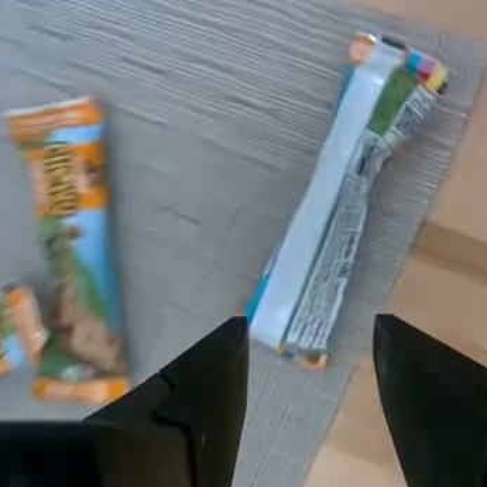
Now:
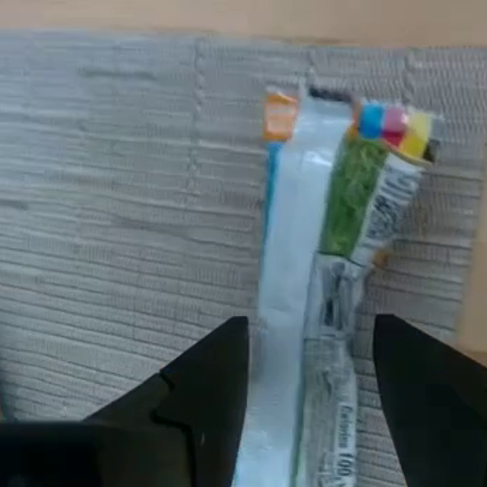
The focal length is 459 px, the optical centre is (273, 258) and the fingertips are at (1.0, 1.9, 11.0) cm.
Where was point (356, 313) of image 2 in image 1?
[375, 175]
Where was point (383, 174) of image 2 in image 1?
[413, 93]
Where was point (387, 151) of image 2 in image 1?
[418, 82]
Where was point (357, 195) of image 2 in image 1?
[396, 101]
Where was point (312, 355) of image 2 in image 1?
[346, 187]
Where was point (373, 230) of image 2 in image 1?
[399, 124]
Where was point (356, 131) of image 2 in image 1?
[403, 66]
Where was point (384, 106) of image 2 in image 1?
[423, 56]
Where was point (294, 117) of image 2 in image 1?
[368, 52]
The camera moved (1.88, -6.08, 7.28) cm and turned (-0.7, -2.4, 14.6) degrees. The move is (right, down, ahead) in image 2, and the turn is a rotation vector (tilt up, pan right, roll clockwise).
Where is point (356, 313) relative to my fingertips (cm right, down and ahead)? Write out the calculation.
Match in image 1: (375, 175)
Lens distortion: small
Corrected for the turn = (375, 175) rotated by (0.7, 2.4, -14.6) degrees = (370, 143)
Shift in y = 143 - 313 = -170 px
Pixels from centre = 143 - 258 = -115 px
Depth = (focal length × move down - pixels from centre × move ahead) / shift = (459 × (-6.08) - (-115) × 7.28) / (-170) = (-2790.72 - (-837.2)) / (-170) = -1953.52 / (-170) = 11.5 cm
Right of the camera = (x - centre x) × depth / focal length = (356 - 273) × 11.5 / 459 = 2.1 cm
Down from the camera = (y - centre y) × depth / focal length = (313 - 258) × 11.5 / 459 = 1.4 cm
From the fingertips = (right, down, depth) - fingertips = (2.1, 1.4, 11.5) - (1.0, 1.9, 11.0) = (1.1, -0.5, 0.5) cm
Would closing now pinch that exact spot? maybe
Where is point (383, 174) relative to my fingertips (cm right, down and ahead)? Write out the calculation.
Match in image 1: (413, 93)
Lens distortion: small
Corrected for the turn = (413, 93) rotated by (0.7, 2.4, -14.6) degrees = (387, 52)
Shift in y = 52 - 174 = -122 px
Pixels from centre = 52 - 258 = -206 px
Depth = (focal length × move down - pixels from centre × move ahead) / shift = (459 × (-6.08) - (-206) × 7.28) / (-122) = (-2790.72 - (-1499.68)) / (-122) = -1291.04 / (-122) = 10.6 cm
Right of the camera = (x - centre x) × depth / focal length = (383 - 273) × 10.6 / 459 = 2.5 cm
Down from the camera = (y - centre y) × depth / focal length = (174 - 258) × 10.6 / 459 = -1.9 cm
From the fingertips = (right, down, depth) - fingertips = (2.5, -1.9, 10.6) - (1.0, 1.9, 11.0) = (1.5, -3.8, -0.4) cm
Would closing now pinch that exact spot? no
